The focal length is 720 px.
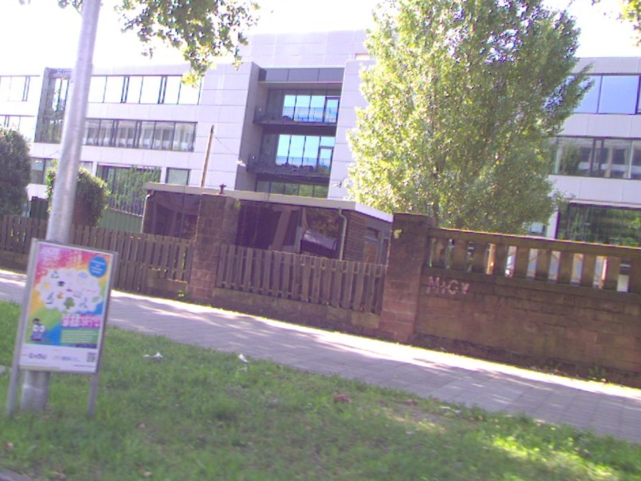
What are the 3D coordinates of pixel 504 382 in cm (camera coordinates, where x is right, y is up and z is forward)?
(270, -204, 1137)

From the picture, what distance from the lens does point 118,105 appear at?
6078 centimetres

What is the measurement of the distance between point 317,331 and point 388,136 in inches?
652

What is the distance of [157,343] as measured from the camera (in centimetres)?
967

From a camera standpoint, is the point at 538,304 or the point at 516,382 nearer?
the point at 516,382

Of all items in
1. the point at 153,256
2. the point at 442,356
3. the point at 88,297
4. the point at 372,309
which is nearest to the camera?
the point at 88,297

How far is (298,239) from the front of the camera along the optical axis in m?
17.5

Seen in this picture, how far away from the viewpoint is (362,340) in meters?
14.4

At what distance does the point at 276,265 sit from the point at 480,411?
8583 mm

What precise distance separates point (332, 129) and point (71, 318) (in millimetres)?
52507

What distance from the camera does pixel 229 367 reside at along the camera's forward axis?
338 inches

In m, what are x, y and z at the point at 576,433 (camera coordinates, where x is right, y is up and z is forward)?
(2.58, -1.90, 7.91)

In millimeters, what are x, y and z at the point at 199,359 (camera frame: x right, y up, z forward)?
(-1520, -1429, 8915)

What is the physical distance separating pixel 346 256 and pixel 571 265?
15.9ft

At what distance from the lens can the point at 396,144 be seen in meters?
30.3

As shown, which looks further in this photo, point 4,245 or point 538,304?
point 4,245

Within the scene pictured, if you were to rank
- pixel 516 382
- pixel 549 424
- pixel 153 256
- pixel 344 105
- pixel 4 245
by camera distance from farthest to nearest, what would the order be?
pixel 344 105 → pixel 4 245 → pixel 153 256 → pixel 516 382 → pixel 549 424

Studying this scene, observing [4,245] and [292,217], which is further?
[4,245]

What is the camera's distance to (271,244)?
58.2ft

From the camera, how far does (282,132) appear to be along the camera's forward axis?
192ft

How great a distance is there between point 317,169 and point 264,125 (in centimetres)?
605

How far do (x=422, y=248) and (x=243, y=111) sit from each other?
43.1 metres

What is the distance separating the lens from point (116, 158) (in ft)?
199
